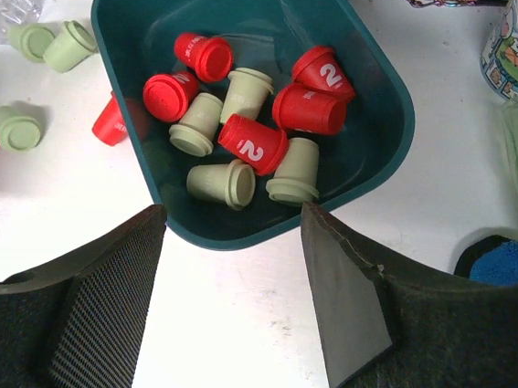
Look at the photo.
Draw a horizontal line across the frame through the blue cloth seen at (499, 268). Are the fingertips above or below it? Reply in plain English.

The fingertips appear above the blue cloth seen at (499, 268) in the frame.

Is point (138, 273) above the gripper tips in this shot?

No.

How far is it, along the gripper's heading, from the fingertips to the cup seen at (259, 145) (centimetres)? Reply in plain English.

Counting only the direction the gripper points, the cup seen at (259, 145) is ahead of the jaw tips by 8.8 centimetres.

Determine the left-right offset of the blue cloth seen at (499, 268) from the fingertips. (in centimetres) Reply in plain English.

The side-to-side move that centers the gripper on the blue cloth seen at (499, 268) is 16.9 centimetres to the right.

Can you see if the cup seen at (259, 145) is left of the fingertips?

no

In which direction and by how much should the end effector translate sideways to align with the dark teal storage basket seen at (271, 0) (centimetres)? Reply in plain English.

The off-center distance of the dark teal storage basket seen at (271, 0) from the gripper centerline is 3.9 centimetres to the right.

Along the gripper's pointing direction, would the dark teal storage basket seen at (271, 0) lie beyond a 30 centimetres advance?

no

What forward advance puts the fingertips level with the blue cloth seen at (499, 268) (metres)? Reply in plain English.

The forward offset of the blue cloth seen at (499, 268) from the gripper's fingertips along the approach axis is 0.012 metres.

